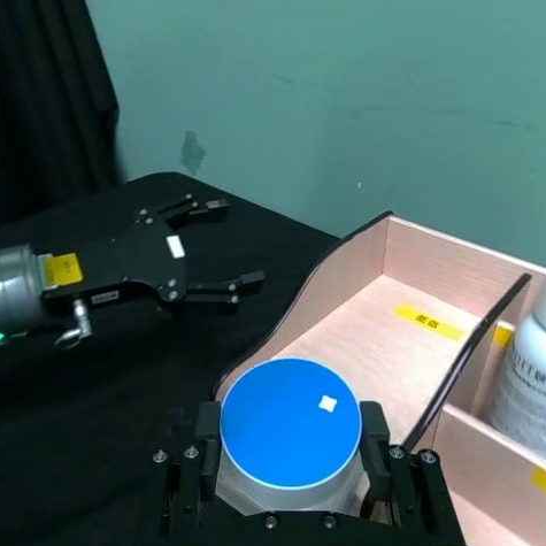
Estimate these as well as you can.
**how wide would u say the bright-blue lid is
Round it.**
Looks like 5 cm.

